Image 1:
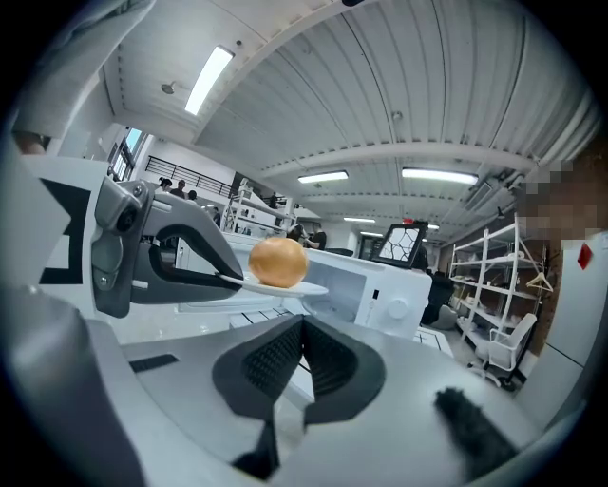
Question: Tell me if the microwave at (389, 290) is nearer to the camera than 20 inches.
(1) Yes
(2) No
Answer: 1

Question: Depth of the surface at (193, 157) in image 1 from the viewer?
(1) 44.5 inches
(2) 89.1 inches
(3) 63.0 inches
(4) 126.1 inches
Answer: 4

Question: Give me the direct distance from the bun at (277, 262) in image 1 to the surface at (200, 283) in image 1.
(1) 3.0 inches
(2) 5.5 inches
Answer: 1

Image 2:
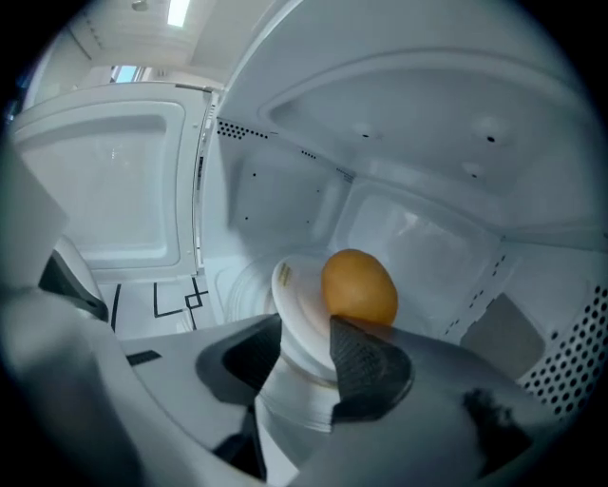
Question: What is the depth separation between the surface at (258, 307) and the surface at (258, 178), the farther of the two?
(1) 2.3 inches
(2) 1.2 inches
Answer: 2

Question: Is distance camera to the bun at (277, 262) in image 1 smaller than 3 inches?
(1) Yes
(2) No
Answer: 2

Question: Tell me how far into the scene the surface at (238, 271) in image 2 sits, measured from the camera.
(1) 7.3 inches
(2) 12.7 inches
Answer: 1

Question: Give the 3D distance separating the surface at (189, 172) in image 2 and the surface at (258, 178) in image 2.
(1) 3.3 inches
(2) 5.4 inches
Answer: 1

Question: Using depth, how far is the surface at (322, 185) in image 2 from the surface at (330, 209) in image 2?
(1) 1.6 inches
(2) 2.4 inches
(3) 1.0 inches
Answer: 2

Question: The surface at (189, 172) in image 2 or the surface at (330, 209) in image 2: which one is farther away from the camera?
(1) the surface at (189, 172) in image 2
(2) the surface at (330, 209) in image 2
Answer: 2

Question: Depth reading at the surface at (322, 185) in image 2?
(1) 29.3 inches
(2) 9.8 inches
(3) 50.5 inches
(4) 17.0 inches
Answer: 2

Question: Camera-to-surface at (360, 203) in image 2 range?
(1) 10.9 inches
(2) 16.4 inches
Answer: 1

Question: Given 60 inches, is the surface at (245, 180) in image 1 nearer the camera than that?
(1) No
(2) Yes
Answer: 1

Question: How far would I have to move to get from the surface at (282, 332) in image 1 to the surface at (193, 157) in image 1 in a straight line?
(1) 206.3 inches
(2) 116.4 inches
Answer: 1

